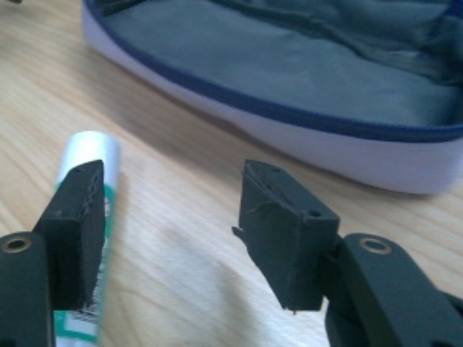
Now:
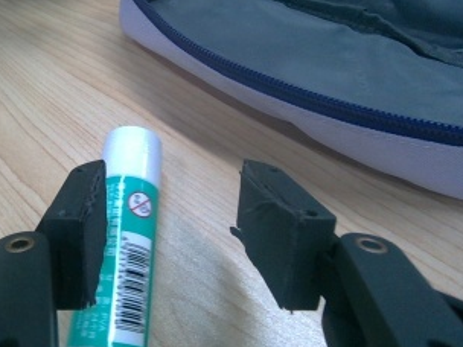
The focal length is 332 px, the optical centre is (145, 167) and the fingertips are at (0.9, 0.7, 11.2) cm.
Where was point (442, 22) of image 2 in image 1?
[380, 26]
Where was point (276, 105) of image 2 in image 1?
[224, 109]
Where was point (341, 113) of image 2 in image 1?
[283, 115]
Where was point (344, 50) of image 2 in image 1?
[292, 55]
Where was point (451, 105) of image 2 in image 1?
[385, 104]
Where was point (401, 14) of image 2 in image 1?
[345, 20]
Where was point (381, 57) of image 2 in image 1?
[325, 60]
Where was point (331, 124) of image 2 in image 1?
[271, 124]
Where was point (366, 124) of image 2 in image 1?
[305, 124]
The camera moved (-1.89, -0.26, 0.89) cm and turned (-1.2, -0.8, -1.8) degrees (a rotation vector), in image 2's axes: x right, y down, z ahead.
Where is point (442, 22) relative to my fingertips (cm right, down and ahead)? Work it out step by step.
In image 1: (380, 26)
Lens distortion: small
With the camera's turn undone = (380, 26) rotated by (1.2, 0.8, 1.8) degrees = (394, 24)
Parallax in x = 394 - 442 = -48 px
Pixels from centre = 394 - 145 = 249 px
Depth = (focal length * move right - pixels from centre * move ahead) / parallax = (332 * (-1.89) - 249 * 0.89) / (-48) = (-627.48 - 221.61) / (-48) = -849.09 / (-48) = 17.7 cm
Right of the camera = (x - centre x) * depth / focal length = (442 - 145) * 17.7 / 332 = 15.8 cm
Down from the camera = (y - centre y) * depth / focal length = (22 - 167) * 17.7 / 332 = -7.7 cm
Offset = (right, down, depth) - fingertips = (15.8, -7.7, 17.7) - (0.9, 0.7, 11.2) = (14.9, -8.4, 6.5) cm
If I closed now, would that point be between the fingertips? no
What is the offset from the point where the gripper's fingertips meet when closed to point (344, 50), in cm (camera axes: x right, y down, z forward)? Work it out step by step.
In image 1: (292, 55)
Lens distortion: small
With the camera's turn undone = (292, 55) rotated by (1.2, 0.8, 1.8) degrees = (302, 51)
Parallax in x = 302 - 344 = -42 px
Pixels from centre = 302 - 145 = 157 px
Depth = (focal length * move right - pixels from centre * move ahead) / parallax = (332 * (-1.89) - 157 * 0.89) / (-42) = (-627.48 - 139.73) / (-42) = -767.21 / (-42) = 18.3 cm
Right of the camera = (x - centre x) * depth / focal length = (344 - 145) * 18.3 / 332 = 11.0 cm
Down from the camera = (y - centre y) * depth / focal length = (50 - 167) * 18.3 / 332 = -6.4 cm
Offset = (right, down, depth) - fingertips = (11.0, -6.4, 18.3) - (0.9, 0.7, 11.2) = (10.1, -7.1, 7.1) cm
If I closed now, would that point be between the fingertips? no
